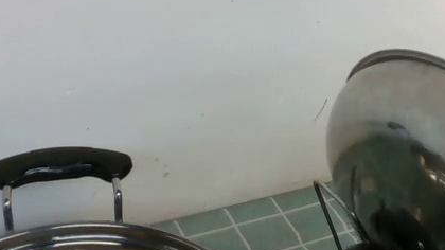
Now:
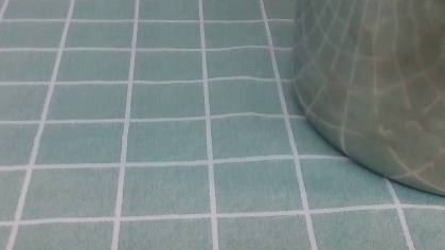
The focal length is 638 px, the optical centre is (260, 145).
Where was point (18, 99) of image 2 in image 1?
out of view
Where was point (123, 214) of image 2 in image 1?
out of view
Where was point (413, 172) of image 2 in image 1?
out of view
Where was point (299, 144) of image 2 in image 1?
out of view
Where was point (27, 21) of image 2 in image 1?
out of view
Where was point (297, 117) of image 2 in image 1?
out of view
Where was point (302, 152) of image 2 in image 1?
out of view
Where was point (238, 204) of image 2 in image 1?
out of view
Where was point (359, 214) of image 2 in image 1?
out of view
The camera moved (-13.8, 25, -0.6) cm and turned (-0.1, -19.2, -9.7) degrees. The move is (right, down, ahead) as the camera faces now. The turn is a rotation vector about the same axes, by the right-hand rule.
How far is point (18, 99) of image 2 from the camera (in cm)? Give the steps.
Match in image 1: out of view, so can't triangulate
Depth ≈ 41.4 cm
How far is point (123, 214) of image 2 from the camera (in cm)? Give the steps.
Match in image 1: out of view, so can't triangulate
Depth ≈ 33.8 cm
